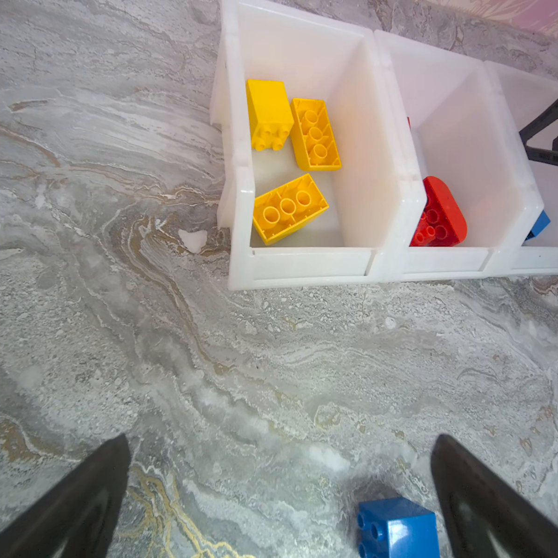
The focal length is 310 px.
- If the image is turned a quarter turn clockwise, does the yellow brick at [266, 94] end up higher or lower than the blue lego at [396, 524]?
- Higher.
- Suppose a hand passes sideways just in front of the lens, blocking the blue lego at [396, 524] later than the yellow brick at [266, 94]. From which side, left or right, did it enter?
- Left.
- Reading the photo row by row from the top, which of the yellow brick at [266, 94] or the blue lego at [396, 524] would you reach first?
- The yellow brick.
